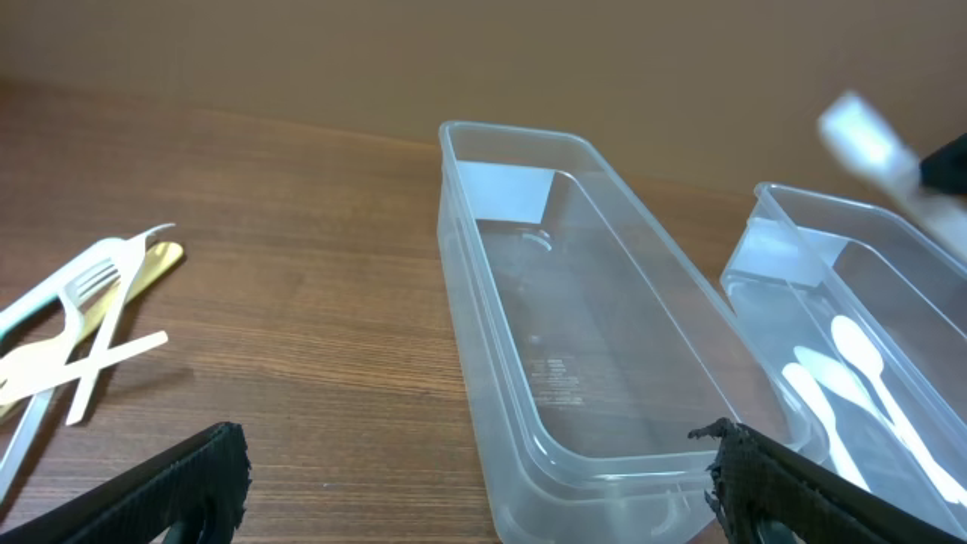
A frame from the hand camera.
Q1. From this camera angle, which side of the thin white utensil at pixel [129, 256] should you search to find the white plastic utensil at pixel [861, 354]: right or left?
A1. right

Q2. Suppose the picture is shown in a mirror. Does the thin white utensil at pixel [129, 256] then appear on the left?
A2. no

Q3. Counting pixel rows from the top of the image, which of the white plastic utensil at pixel [861, 354] or the thin white utensil at pixel [129, 256] has the lower row index?
A3. the thin white utensil

